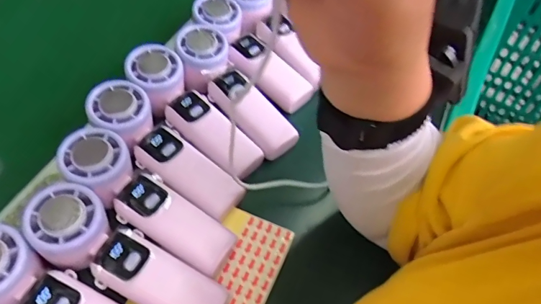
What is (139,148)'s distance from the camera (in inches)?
14.71

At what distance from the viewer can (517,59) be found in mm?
702

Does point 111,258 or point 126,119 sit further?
point 126,119

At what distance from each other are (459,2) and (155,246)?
0.273m

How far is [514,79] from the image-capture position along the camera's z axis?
73.3 cm

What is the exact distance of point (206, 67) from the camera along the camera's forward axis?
42.8cm

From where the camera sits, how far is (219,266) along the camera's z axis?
1.143 ft

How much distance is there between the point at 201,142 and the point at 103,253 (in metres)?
0.132

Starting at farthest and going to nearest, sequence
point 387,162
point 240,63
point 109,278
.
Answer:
point 240,63, point 109,278, point 387,162

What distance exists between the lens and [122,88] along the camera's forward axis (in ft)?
1.278

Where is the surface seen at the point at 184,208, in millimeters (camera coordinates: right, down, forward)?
(-74, 49, 356)

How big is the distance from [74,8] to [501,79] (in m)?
0.753

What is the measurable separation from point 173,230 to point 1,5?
0.578 metres

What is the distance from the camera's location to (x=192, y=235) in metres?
0.348

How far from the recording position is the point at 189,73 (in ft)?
1.425

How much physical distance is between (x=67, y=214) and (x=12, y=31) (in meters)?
0.542

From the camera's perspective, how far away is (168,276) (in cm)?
31.9

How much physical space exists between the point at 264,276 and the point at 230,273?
0.029 meters

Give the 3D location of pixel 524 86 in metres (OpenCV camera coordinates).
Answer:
(0.454, -0.117, 0.731)

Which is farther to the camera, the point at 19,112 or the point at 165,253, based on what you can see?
the point at 19,112

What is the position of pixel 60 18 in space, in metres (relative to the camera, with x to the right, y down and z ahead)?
(-0.352, -0.223, 0.690)

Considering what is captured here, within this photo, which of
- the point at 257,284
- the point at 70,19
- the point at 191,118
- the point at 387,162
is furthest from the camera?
the point at 70,19

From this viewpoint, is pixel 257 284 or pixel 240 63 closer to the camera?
pixel 257 284
